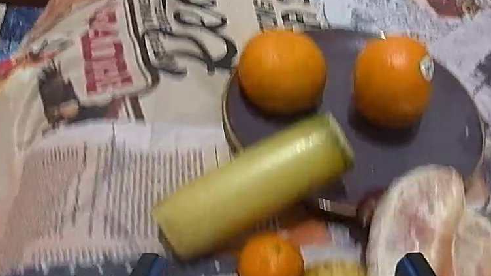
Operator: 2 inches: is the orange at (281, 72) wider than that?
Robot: Yep
